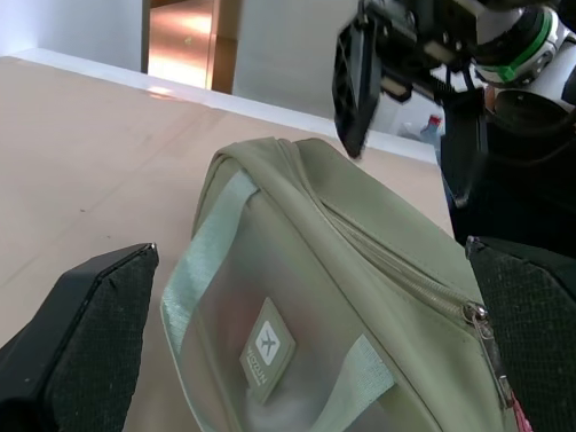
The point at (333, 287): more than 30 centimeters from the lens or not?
no

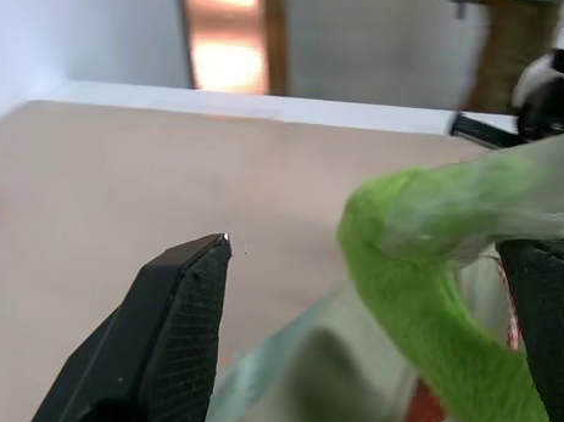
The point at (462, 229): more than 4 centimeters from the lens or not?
yes

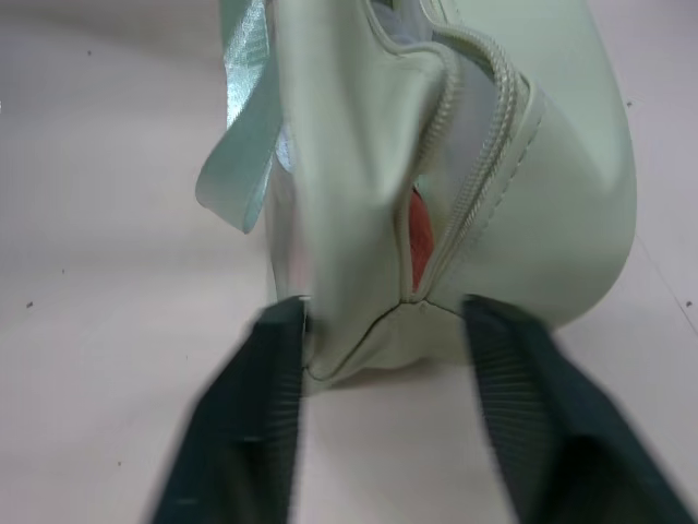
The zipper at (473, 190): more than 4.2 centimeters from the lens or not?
yes

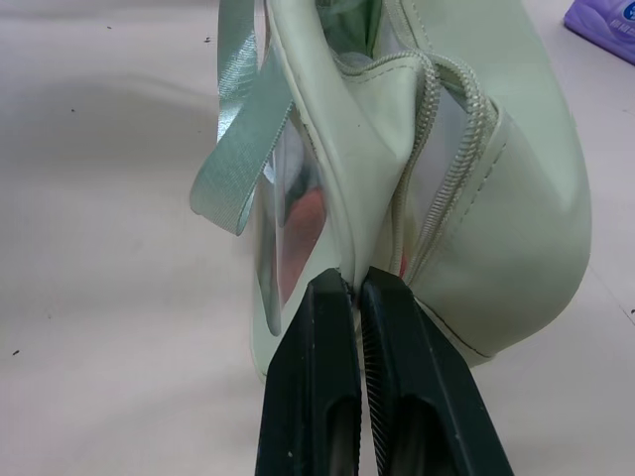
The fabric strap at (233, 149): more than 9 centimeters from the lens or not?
yes

